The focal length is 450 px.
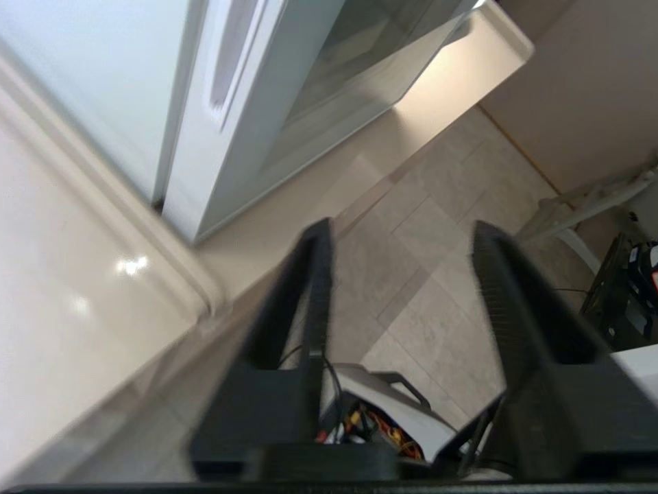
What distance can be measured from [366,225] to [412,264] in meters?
0.25

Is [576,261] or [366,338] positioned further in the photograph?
[576,261]

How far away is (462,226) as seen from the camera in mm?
2012

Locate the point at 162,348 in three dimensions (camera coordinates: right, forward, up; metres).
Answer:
(-0.138, 0.386, -0.085)

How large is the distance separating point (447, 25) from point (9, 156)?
441 mm

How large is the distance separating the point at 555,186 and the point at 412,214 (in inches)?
38.63

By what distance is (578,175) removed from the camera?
2206 millimetres

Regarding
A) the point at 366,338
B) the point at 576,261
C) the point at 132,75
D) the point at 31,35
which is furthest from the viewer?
the point at 576,261

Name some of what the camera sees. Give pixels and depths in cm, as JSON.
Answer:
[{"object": "recessed side handle", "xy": [224, 68], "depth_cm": 25.0}]

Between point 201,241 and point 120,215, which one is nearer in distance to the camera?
point 120,215

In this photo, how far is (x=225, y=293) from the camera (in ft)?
1.42

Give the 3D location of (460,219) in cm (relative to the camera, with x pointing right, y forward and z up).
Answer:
(60.6, 202.0, 12.7)

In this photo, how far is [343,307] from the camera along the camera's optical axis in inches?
63.26

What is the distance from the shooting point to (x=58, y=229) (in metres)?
0.40

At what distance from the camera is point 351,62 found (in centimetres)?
34.6

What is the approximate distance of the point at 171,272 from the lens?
1.281 feet

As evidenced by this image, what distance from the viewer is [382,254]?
5.779 feet

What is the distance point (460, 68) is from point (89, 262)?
0.68 m
